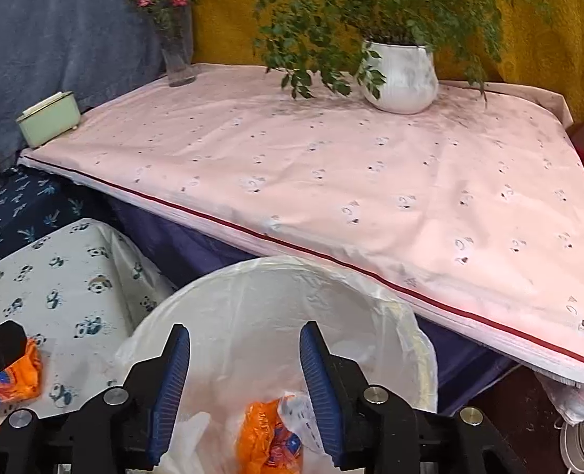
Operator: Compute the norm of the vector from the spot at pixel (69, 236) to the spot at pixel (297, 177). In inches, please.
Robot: My estimate is 14 in.
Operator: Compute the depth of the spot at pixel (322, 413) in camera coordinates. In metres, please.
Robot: Around 0.08 m.
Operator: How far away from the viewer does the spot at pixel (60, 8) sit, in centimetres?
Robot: The spot at pixel (60, 8) sits about 67 cm away.
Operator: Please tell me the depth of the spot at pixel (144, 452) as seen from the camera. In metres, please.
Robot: 0.06 m, roughly.
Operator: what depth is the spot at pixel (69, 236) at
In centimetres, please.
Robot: 43 cm.
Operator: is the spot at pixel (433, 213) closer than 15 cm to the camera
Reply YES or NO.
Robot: NO
